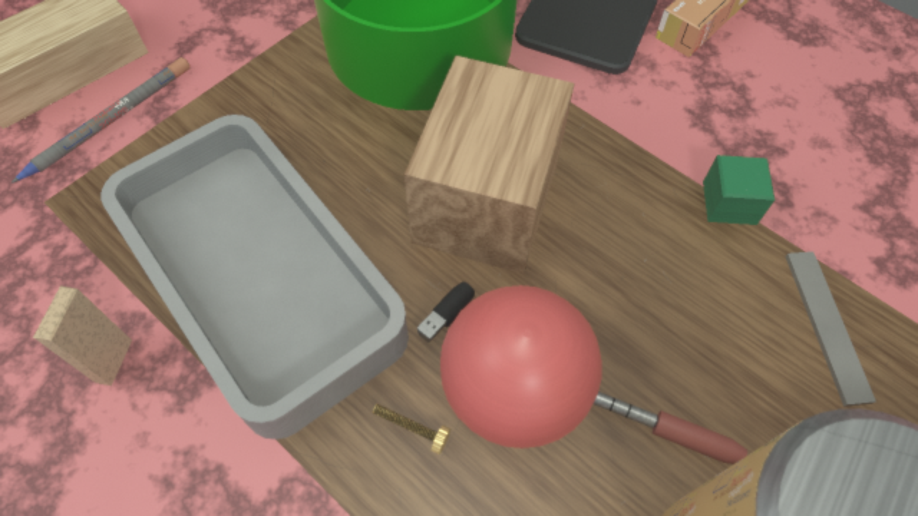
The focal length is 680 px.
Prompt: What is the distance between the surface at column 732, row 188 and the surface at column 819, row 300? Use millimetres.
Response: about 69 millimetres

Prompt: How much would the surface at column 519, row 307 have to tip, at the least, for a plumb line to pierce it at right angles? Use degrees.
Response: about 22 degrees

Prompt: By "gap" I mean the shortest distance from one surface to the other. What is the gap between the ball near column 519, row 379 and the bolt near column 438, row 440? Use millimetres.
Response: about 9 millimetres

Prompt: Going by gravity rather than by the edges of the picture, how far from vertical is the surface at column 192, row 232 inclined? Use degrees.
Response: about 90 degrees

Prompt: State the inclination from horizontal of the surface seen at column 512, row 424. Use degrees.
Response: about 64 degrees

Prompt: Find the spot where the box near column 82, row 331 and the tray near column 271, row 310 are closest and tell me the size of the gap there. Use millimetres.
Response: about 23 millimetres

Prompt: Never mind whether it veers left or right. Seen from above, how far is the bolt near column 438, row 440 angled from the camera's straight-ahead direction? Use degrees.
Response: about 66 degrees

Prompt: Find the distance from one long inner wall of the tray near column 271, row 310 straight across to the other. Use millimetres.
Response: about 72 millimetres

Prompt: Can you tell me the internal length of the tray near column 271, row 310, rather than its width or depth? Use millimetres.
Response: about 145 millimetres

